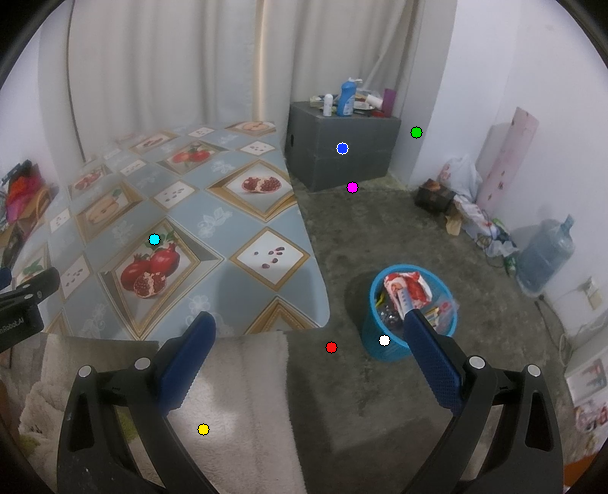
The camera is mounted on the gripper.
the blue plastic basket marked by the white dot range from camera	51.5cm
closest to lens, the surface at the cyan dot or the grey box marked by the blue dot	the surface at the cyan dot
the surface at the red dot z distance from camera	64.5cm
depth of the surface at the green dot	109.3cm
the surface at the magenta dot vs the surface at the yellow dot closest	the surface at the yellow dot
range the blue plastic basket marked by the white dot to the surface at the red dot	18.7cm
